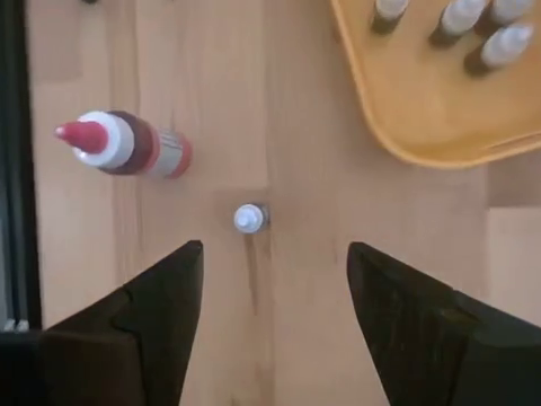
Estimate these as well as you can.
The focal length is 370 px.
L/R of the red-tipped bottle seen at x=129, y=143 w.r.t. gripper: Left
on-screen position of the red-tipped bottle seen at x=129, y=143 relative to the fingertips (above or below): Above
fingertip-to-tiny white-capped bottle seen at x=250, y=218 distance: 11 cm
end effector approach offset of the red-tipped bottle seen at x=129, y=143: 9 cm
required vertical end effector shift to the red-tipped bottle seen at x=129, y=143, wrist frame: Up: 2 cm
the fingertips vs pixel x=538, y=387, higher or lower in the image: Higher
